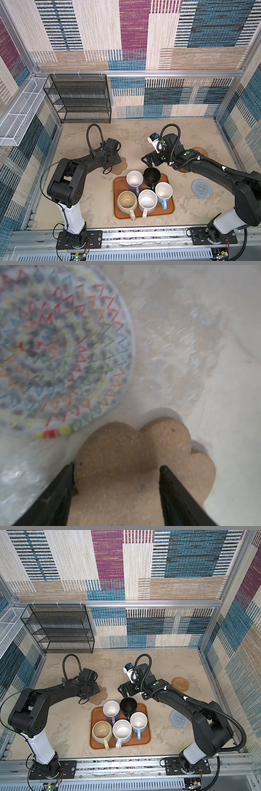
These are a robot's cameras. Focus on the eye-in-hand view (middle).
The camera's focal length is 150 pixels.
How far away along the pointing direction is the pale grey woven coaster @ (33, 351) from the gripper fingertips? Approximately 2.3 cm.
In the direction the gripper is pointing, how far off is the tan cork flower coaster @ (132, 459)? That'd be 0.7 cm.
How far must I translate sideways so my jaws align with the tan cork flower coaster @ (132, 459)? Roughly 1.2 cm right for the tan cork flower coaster @ (132, 459).
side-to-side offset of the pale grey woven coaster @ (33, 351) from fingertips Something like 4.6 cm left.
